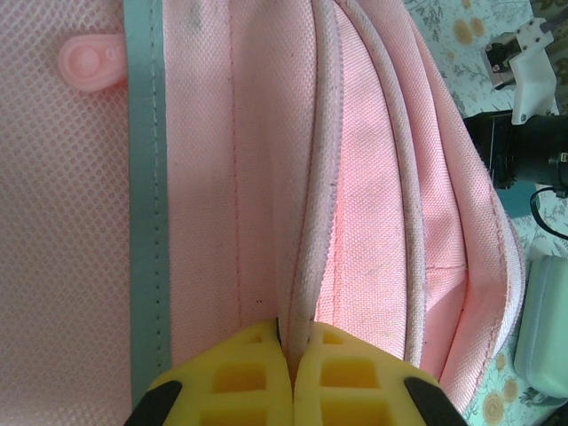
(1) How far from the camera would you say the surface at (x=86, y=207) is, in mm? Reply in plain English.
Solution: In this image, the depth of the surface at (x=86, y=207) is roughly 91 mm.
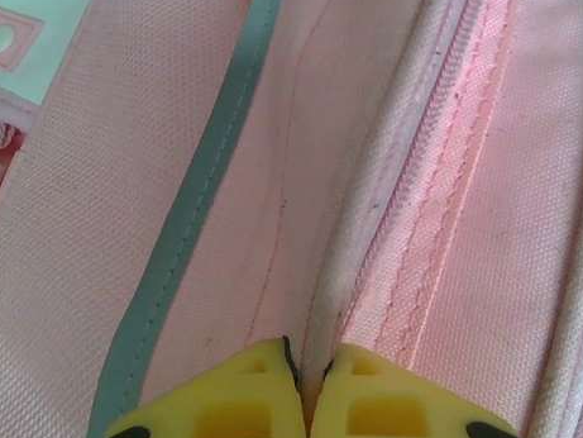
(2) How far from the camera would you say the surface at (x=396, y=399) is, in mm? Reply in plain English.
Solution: In this image, the depth of the surface at (x=396, y=399) is roughly 72 mm.
